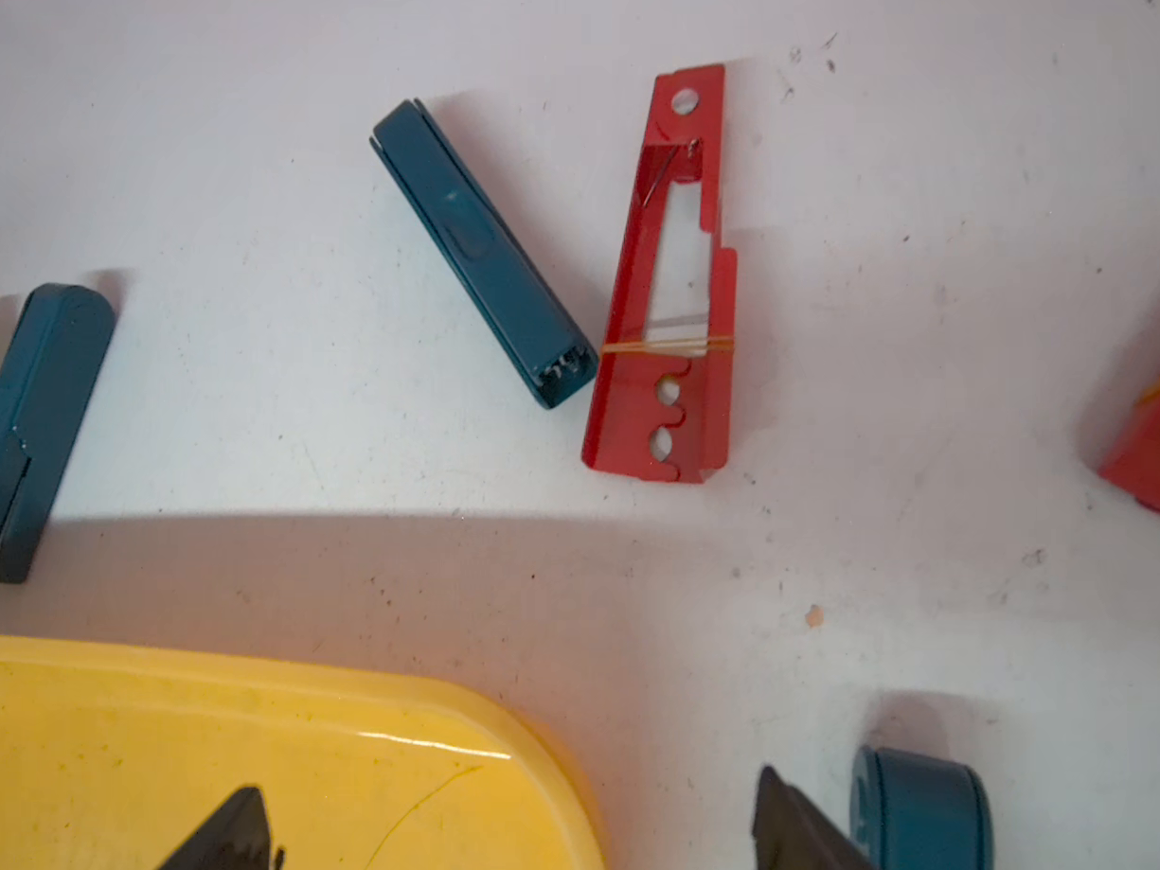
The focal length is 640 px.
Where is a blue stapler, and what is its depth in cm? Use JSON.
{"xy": [483, 251], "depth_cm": 24.3}
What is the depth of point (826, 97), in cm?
24.9
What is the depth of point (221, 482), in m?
0.29
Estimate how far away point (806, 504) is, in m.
0.21
